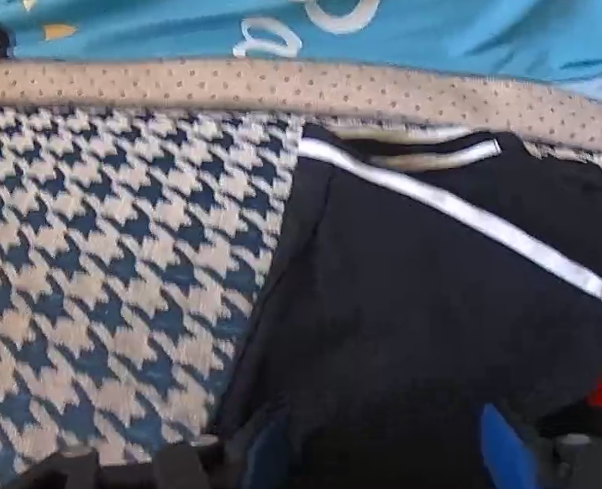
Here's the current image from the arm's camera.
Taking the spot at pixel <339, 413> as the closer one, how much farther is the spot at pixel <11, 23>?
0.130 m
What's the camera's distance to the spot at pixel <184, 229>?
0.238 m
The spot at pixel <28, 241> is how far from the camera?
0.229 m
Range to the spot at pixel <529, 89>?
0.304 m
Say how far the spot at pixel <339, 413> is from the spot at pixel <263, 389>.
0.026 m
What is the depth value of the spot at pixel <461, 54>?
0.311 m
